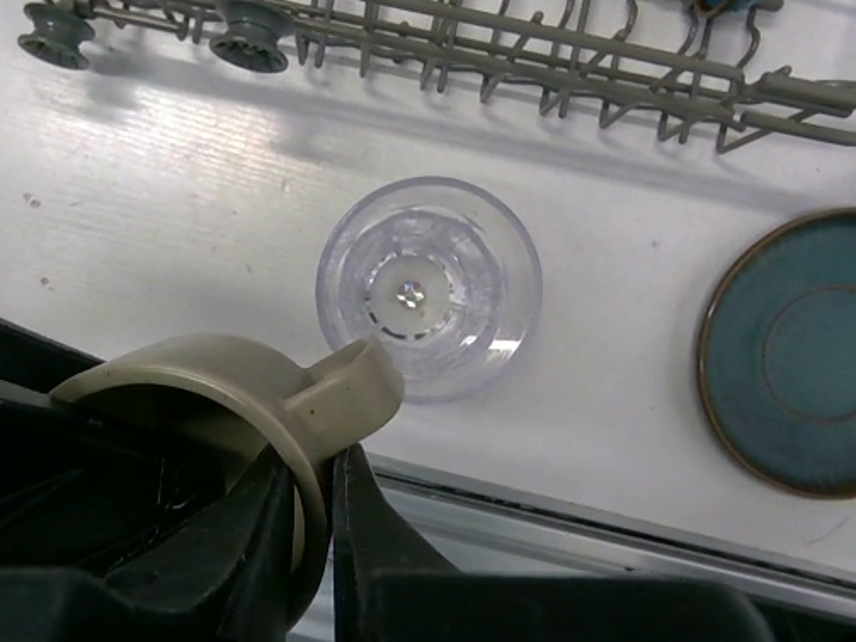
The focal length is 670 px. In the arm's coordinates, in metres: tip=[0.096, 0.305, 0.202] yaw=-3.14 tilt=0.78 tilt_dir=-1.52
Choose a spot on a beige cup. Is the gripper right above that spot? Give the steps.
Beige cup: at (228, 392)
Spot straight below the gripper: (350, 376)
Offset right in the image ≈ -0.014 m
Offset up in the image ≈ 0.018 m (measured in the arm's xy plane; from this camera angle, the point appears below the landing spot)
Image right, in the arm's axes = (cos(yaw), sin(yaw)) = (cos(-3.14), sin(-3.14)) = (-1.000, -0.002)
Image up, in the arm's axes = (-sin(yaw), cos(yaw)) = (0.002, -1.000)
Move = offset right × image right + offset up × image up = -0.014 × (-1.000, -0.002) + 0.018 × (0.002, -1.000) = (0.014, -0.018) m
Target = tip + move = (0.096, 0.305) + (0.014, -0.018) = (0.110, 0.287) m
Distance to move = √(0.014² + (-0.018)²) = 0.023 m
Lined up (within 0.02 m)? 0.023 ≥ 0.02, so no
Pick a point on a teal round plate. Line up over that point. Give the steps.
Teal round plate: at (785, 338)
Spot straight below the gripper: (350, 376)
Offset right in the image ≈ 0.214 m
Offset up in the image ≈ 0.020 m
Image right, in the arm's axes = (cos(yaw), sin(yaw)) = (cos(-3.14), sin(-3.14)) = (-1.000, -0.002)
Image up, in the arm's axes = (-sin(yaw), cos(yaw)) = (0.002, -1.000)
Move = offset right × image right + offset up × image up = 0.214 × (-1.000, -0.002) + 0.020 × (0.002, -1.000) = (-0.214, -0.020) m
Target = tip + move = (0.096, 0.305) + (-0.214, -0.020) = (-0.118, 0.285) m
Distance to move = √((-0.214)² + (-0.020)²) = 0.215 m
Lined up before moving (within 0.02 m)? 0.215 ≥ 0.02, so no
